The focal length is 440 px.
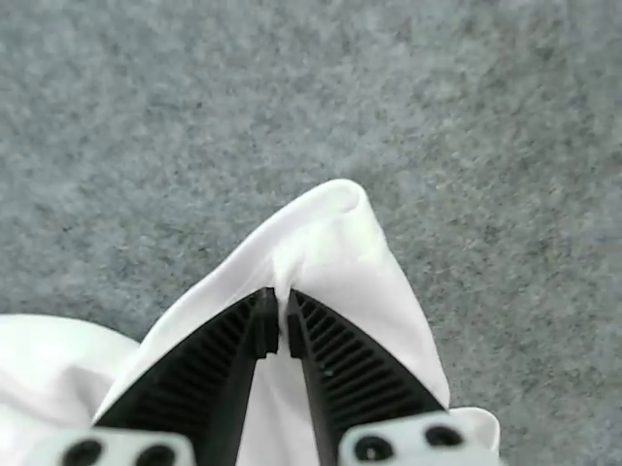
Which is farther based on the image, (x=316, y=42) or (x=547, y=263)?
(x=547, y=263)

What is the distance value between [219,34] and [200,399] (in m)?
0.08

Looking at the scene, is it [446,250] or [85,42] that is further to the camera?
[446,250]

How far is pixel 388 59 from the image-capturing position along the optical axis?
0.11 m

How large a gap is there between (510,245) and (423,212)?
29 mm

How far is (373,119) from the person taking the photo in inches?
4.37

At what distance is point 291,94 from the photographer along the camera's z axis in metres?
0.11

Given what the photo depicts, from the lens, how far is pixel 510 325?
138 mm

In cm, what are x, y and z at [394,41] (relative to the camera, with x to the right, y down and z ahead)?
(2.2, -4.4, 10.5)

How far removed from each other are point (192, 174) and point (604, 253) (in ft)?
0.40

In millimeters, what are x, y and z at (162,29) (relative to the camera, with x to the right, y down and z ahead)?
(-31, -45, 99)

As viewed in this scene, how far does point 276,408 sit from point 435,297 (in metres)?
0.06

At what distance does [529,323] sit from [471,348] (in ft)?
0.06

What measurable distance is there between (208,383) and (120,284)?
0.149ft

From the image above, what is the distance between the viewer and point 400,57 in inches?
4.18

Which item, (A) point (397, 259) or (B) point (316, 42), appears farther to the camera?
(A) point (397, 259)

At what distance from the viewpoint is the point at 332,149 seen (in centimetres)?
11.3

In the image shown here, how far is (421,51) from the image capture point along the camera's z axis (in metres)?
0.11

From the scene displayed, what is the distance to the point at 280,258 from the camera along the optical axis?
12.0 centimetres

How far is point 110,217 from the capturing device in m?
0.11

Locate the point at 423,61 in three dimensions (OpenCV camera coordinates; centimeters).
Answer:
(2.9, -4.0, 10.7)
